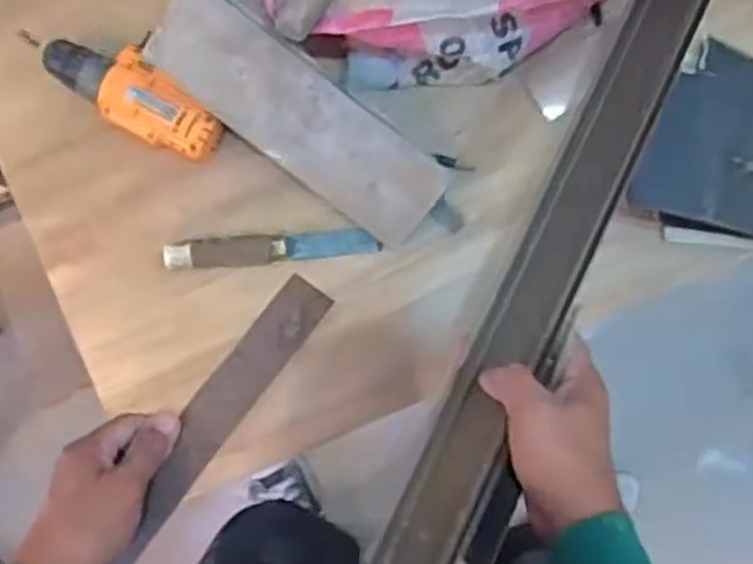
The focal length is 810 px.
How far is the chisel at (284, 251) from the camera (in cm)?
77.8
